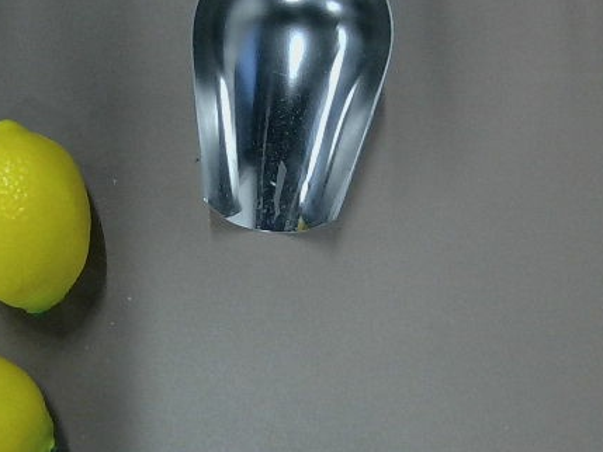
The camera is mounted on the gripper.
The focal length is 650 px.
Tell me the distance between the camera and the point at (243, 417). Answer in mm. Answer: 363
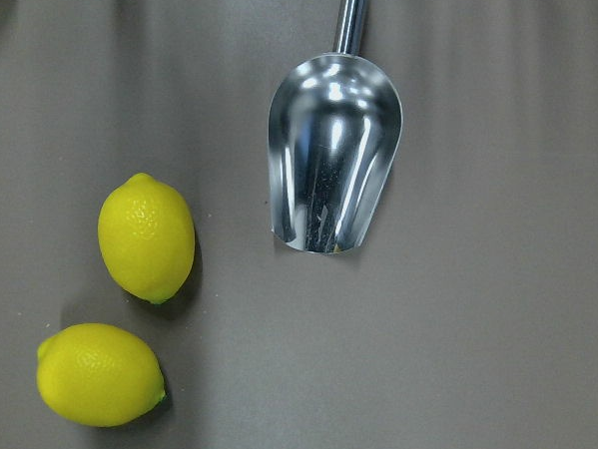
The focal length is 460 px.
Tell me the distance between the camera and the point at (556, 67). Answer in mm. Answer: 379
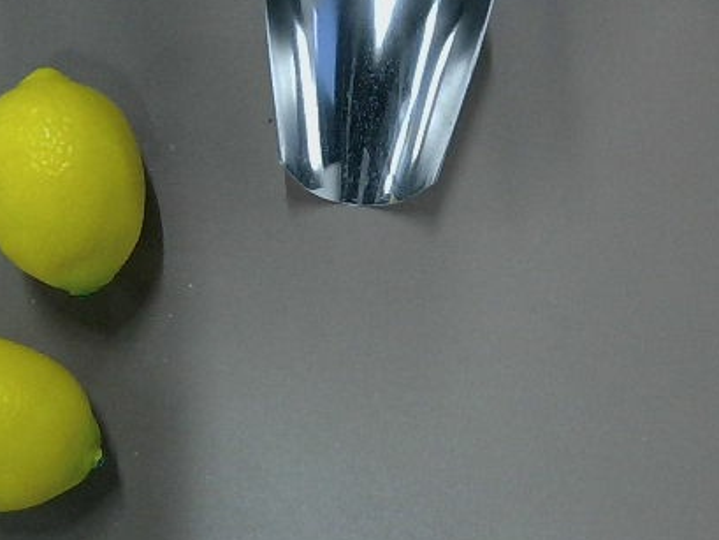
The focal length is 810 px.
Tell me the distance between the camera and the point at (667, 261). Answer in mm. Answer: 382
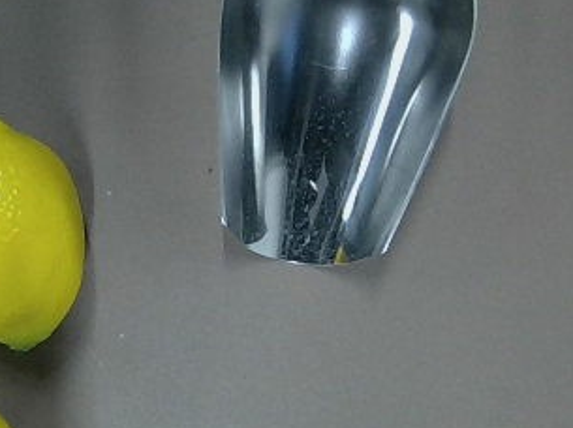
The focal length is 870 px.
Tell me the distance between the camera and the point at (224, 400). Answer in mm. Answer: 392
